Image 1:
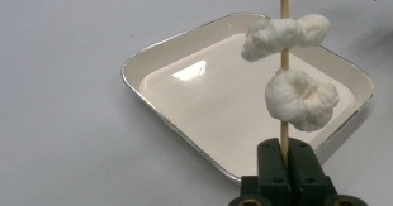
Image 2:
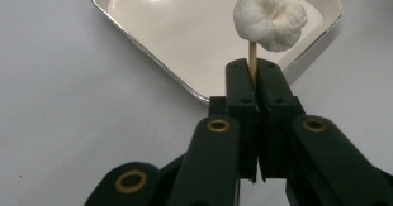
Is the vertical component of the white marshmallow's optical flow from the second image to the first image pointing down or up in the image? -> down
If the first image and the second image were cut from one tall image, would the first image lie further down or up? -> up
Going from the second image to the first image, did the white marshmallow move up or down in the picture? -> down
